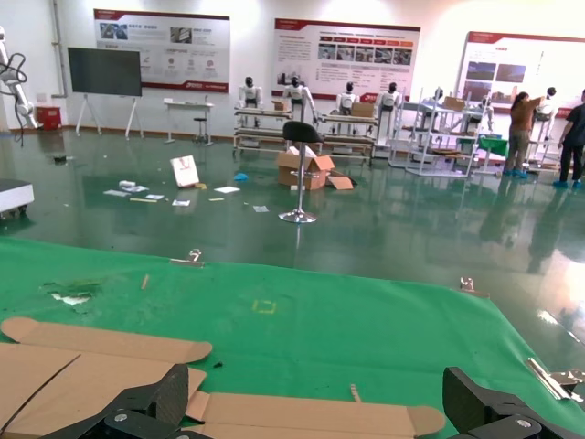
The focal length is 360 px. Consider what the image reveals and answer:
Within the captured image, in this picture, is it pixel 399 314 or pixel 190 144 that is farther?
pixel 190 144

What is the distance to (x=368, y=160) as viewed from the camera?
5.450 metres

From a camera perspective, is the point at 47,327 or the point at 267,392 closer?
the point at 267,392

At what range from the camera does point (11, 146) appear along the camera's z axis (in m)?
4.841

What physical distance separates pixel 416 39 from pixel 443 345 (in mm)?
5040

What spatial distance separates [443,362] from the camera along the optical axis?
0.522 m

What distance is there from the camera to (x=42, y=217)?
286.3 centimetres

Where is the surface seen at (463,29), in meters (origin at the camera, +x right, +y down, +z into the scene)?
(2.162, -2.452, 4.521)

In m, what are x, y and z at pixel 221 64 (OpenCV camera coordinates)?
(-1.033, -2.233, 5.059)

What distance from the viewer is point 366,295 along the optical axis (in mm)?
690

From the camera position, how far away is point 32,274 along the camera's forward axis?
678 millimetres

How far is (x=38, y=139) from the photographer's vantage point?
17.621 ft

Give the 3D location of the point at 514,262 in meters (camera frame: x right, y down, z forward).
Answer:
(1.598, 0.299, 2.583)

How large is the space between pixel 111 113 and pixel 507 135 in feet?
18.924

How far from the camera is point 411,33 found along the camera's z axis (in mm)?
4643

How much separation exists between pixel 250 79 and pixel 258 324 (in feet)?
16.415

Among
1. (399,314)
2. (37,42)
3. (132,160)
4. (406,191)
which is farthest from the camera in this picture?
(37,42)

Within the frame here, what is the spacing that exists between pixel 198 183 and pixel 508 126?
4.062 m

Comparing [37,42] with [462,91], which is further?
[37,42]

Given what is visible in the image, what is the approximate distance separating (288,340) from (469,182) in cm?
476.2

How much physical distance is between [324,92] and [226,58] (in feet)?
4.823

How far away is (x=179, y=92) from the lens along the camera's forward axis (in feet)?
17.338

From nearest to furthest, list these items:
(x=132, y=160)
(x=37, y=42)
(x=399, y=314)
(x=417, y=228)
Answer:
(x=399, y=314)
(x=417, y=228)
(x=132, y=160)
(x=37, y=42)
